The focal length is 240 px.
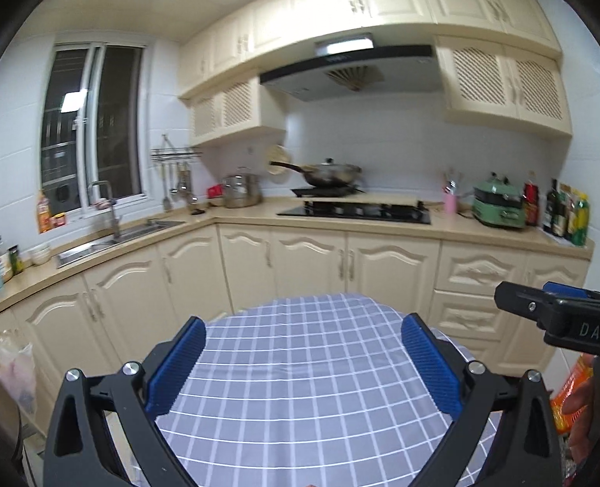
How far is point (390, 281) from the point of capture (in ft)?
3.200

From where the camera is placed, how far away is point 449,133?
1.096 metres

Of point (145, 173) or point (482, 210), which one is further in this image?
point (145, 173)

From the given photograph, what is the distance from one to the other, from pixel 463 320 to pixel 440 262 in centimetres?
30.6

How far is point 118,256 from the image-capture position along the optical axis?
882mm

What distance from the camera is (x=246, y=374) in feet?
1.144

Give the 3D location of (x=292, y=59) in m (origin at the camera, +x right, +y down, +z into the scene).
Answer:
(-0.052, -1.146, 1.161)

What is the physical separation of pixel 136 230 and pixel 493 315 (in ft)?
6.521

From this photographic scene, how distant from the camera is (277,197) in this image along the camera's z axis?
6.023ft

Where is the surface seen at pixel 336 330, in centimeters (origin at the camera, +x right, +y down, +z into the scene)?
(7.3, 17.3, 45.1)

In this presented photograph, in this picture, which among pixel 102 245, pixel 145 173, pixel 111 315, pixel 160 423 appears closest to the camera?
pixel 160 423

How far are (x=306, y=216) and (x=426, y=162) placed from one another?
31.85 inches

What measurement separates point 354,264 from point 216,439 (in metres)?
0.910

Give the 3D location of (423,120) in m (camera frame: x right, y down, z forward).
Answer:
(0.732, -0.738, 1.153)

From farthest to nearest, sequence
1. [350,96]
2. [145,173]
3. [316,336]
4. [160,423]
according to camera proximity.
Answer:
[145,173] > [350,96] > [316,336] > [160,423]

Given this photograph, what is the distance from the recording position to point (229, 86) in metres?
1.390

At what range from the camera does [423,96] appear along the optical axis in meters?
1.100

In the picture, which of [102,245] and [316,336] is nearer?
[316,336]

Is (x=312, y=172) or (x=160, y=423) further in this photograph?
(x=312, y=172)

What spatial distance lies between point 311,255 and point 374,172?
0.711 meters

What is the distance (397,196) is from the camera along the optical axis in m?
1.185

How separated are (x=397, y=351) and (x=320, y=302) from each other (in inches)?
9.19

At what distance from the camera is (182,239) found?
1.209 meters
